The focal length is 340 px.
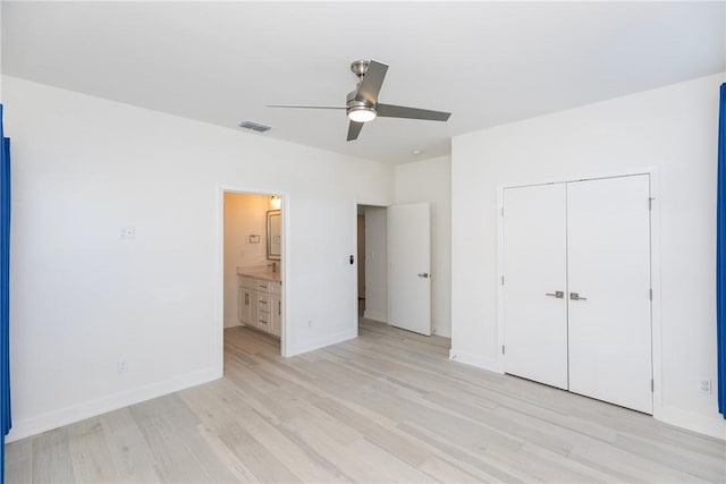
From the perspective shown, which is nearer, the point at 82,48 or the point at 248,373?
the point at 82,48

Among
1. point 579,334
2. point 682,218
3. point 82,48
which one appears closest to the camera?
point 82,48

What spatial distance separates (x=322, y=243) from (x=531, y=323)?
2.69 m

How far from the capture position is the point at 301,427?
2.68 meters

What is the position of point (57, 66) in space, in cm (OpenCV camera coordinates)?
(-214, -123, 239)

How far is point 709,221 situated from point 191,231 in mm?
4424

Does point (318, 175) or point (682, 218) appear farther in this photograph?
point (318, 175)

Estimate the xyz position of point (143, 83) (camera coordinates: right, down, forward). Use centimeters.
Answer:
(-170, -123, 265)

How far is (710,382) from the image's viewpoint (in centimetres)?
257

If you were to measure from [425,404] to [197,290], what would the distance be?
2.48 meters

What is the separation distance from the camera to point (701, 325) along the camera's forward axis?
2.61 m

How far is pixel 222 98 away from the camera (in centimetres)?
293

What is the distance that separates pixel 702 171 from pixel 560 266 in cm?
124

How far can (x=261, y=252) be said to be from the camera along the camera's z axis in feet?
20.0

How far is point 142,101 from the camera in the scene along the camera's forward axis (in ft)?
9.80

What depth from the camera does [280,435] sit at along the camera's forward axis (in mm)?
2578

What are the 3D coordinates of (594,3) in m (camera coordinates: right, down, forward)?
(1.22, -1.25, 1.79)

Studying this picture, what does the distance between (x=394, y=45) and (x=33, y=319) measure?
10.9 feet

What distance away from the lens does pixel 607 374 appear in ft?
9.95

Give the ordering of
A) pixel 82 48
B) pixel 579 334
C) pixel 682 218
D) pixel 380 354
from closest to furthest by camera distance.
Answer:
pixel 82 48, pixel 682 218, pixel 579 334, pixel 380 354

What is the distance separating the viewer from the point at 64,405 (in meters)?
2.73

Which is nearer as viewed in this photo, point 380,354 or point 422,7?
point 422,7

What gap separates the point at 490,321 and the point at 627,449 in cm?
158
